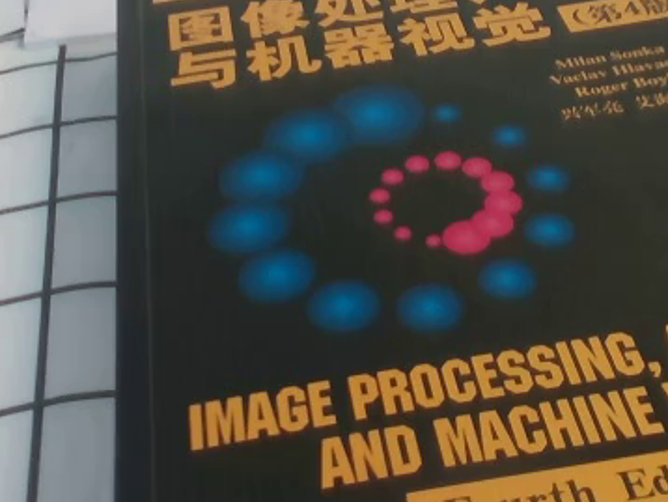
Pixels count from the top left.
Q: Can you tell how much farther the camera is from pixel <99, 144> than from pixel <286, 432>? Round it.
A: Roughly 12 centimetres
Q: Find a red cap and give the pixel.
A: No red cap in this image
Q: Locate the black textbook and estimate the distance from the camera (centimeters).
A: <508, 256>, 26 centimetres
Q: What's the as-the-crow-flies distance from pixel <508, 43> to pixel <361, 196>? Round it.
A: Roughly 8 centimetres
